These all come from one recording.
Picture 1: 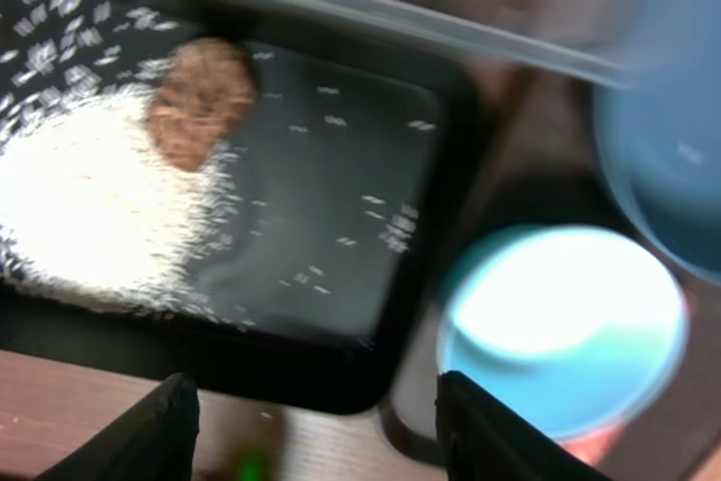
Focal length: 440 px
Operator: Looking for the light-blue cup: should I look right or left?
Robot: Right.
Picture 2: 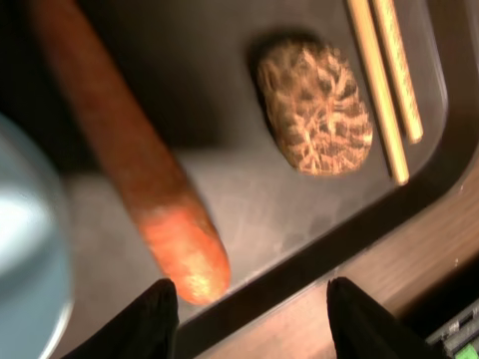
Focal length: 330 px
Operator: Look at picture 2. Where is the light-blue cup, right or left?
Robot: Left.
